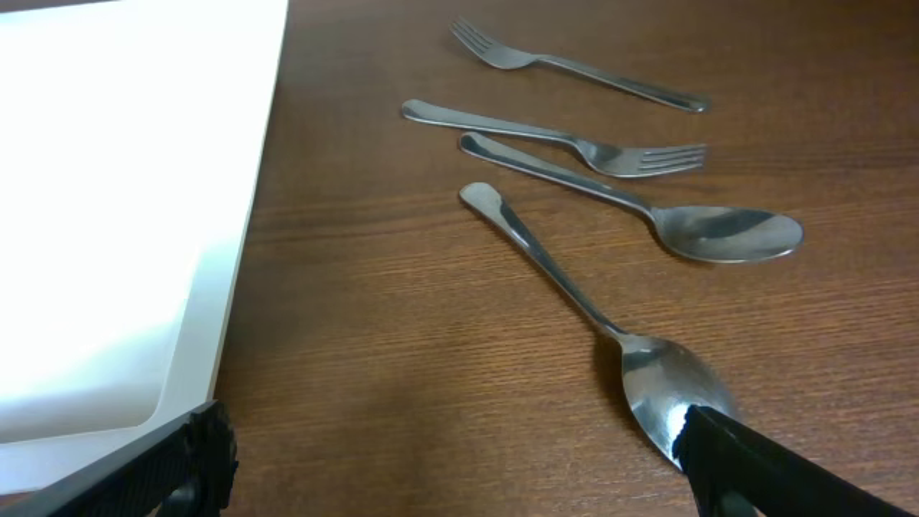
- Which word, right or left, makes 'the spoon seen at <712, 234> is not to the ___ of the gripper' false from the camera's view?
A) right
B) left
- A
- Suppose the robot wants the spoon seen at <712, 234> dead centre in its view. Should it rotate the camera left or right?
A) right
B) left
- A
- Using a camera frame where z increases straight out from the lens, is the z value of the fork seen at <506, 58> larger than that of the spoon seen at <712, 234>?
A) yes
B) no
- A
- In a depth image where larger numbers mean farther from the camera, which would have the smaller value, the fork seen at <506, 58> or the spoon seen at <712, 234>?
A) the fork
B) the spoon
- B
